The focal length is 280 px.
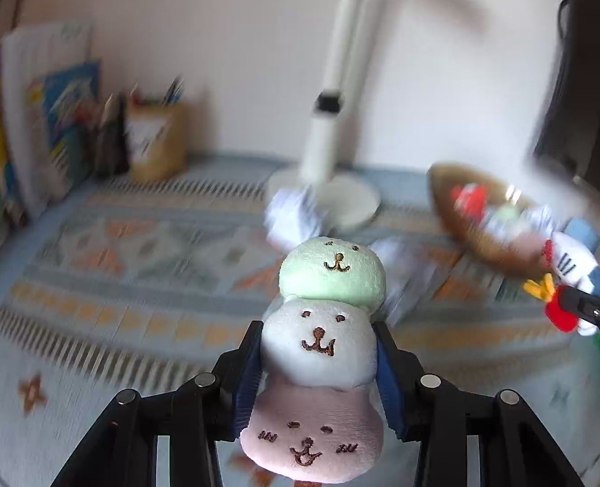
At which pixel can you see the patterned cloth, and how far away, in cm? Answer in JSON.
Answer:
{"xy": [117, 317], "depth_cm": 19.5}

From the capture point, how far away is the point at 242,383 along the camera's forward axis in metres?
0.078

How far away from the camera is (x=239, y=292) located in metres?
0.239

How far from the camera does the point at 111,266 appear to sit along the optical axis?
238 millimetres

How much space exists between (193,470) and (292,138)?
0.449 meters

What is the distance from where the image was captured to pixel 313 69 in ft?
1.173

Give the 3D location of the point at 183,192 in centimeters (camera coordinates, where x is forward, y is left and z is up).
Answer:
(35.9, 16.5, 7.2)

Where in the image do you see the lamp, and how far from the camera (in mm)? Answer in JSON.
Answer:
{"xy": [321, 142], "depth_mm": 355}

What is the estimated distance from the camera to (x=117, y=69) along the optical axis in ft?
1.072

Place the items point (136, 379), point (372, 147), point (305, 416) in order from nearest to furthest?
point (305, 416), point (136, 379), point (372, 147)

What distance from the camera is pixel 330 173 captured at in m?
0.392

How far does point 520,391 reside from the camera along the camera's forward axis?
171 mm

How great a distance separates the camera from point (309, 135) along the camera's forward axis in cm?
36.1

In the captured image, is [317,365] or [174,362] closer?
[317,365]

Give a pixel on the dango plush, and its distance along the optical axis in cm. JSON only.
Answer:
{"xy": [319, 352], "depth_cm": 9.4}

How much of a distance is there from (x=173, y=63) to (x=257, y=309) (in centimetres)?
40.1

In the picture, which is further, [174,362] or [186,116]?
[186,116]

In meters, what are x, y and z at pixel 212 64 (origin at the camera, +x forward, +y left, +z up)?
(0.347, 0.140, 0.279)

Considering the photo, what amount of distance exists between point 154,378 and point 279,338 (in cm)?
13.2

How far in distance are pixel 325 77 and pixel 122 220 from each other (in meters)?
0.318
